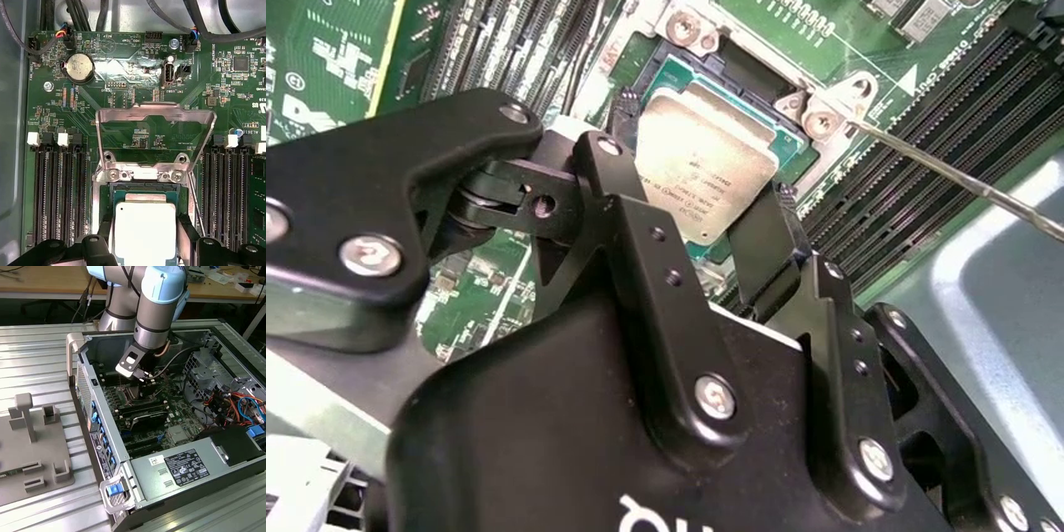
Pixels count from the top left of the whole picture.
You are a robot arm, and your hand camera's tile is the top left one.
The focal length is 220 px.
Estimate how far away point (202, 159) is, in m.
0.16
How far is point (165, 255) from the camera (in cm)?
15.0
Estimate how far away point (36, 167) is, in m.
0.16
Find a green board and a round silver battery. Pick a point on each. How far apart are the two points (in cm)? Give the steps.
Green board: pixel (131, 84), depth ≈ 16.6 cm
Round silver battery: pixel (79, 67), depth ≈ 16.1 cm
Gap across the image ≈ 3.9 cm
Depth gap = 16.6 − 16.1 = 0.5 cm
Straight-line distance = √(gap across the image² + depth gap²) = √(3.9² + 0.5²) = 3.9 cm
